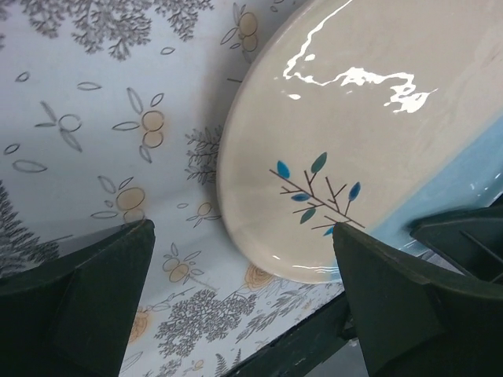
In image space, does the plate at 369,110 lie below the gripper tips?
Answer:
No
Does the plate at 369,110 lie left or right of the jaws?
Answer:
Right
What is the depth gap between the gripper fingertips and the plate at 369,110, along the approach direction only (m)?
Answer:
0.061m
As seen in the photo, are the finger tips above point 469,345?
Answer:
Yes
